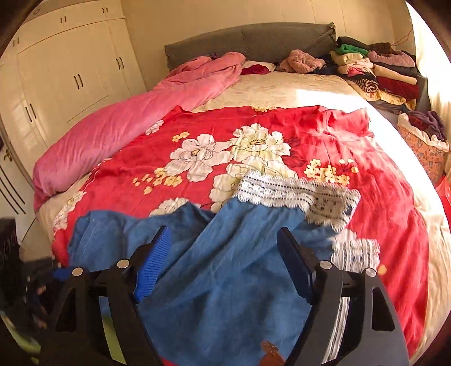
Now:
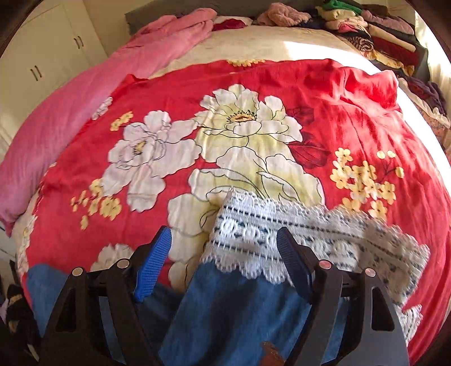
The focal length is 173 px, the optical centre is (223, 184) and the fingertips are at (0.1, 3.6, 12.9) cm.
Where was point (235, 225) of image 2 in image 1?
[249, 184]
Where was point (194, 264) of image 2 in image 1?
[226, 200]
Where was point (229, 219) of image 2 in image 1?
[246, 181]
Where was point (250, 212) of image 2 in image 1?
[257, 179]
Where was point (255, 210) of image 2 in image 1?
[259, 178]
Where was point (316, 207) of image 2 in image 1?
[291, 180]
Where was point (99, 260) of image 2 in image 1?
[160, 207]
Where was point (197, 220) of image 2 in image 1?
[229, 185]
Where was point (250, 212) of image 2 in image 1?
[256, 178]
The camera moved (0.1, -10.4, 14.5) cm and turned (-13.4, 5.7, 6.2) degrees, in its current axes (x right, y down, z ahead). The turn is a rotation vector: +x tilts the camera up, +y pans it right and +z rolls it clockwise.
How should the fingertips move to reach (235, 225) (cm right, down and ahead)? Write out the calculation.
Same point in image 1: (249, 184)
Lens distortion: small
Corrected for the turn = (249, 184) rotated by (13.4, -5.7, -6.2) degrees = (230, 141)
Shift in y = 141 - 225 = -84 px
Pixels from centre = 141 - 184 = -43 px
Depth = (focal length · move down - pixels from centre · move ahead) / shift = (173 · (-10.4) - (-43) · 14.5) / (-84) = (-1799.2 - (-623.5)) / (-84) = -1175.7 / (-84) = 14.0 cm
Right of the camera = (x - centre x) · depth / focal length = (235 - 223) · 14.0 / 173 = 1.0 cm
Down from the camera = (y - centre y) · depth / focal length = (225 - 184) · 14.0 / 173 = 3.3 cm
Offset = (right, down, depth) - fingertips = (1.0, 3.3, 14.0) - (0.1, 3.6, 12.9) = (0.9, -0.3, 1.1) cm
Is that point where the fingertips would close? maybe
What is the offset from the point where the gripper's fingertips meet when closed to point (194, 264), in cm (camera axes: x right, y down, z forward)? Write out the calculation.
Same point in image 1: (226, 200)
Lens distortion: too large to triangulate
Depth ≈ 13.7 cm
Right of the camera ≈ -2.6 cm
Down from the camera ≈ 6.9 cm
Offset = (right, down, depth) - fingertips = (-2.6, 6.9, 13.7) - (0.1, 3.6, 12.9) = (-2.7, 3.3, 0.8) cm
Is that point where the fingertips would close? no
